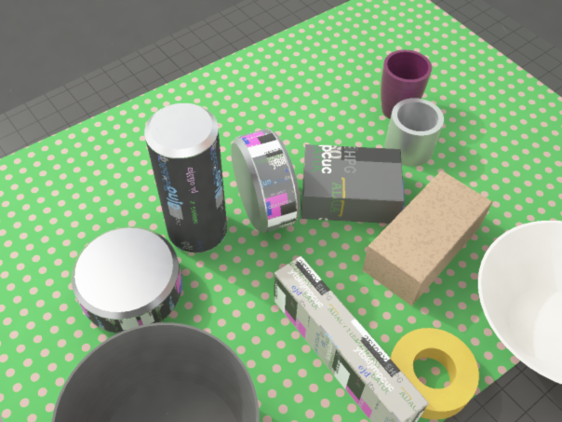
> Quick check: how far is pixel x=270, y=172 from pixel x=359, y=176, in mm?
96 mm.
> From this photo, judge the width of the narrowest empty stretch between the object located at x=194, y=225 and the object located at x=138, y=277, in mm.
10 mm.
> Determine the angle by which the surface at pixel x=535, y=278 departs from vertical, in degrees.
41°.
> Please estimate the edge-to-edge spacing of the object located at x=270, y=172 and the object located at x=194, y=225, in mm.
20 mm.
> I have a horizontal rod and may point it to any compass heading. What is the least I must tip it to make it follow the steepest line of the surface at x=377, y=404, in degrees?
89°.
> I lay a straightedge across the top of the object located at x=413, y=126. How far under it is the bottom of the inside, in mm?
37 mm.
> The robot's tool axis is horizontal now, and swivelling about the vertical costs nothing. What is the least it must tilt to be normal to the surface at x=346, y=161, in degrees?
90°.
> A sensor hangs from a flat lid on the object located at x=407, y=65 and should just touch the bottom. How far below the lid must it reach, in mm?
54 mm.
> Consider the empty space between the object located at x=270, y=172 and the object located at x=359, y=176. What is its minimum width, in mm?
10 mm.
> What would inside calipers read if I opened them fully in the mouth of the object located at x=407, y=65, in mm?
39 mm.
